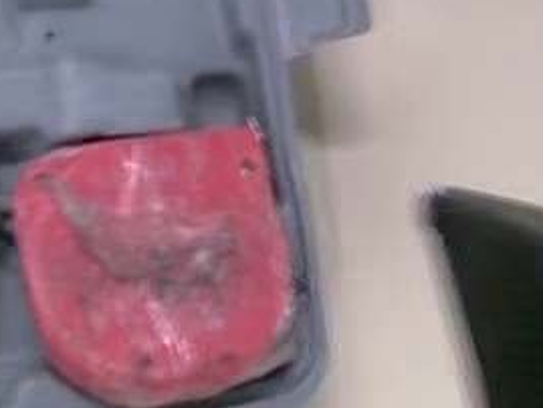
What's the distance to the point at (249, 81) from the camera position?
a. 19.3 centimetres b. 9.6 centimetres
a
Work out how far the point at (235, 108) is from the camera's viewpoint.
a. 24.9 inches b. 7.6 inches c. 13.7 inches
b
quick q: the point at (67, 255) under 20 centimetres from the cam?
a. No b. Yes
b
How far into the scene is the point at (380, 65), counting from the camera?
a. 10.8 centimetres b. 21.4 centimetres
b
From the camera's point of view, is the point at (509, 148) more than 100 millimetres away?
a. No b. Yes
b
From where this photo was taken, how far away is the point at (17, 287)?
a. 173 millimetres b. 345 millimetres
a
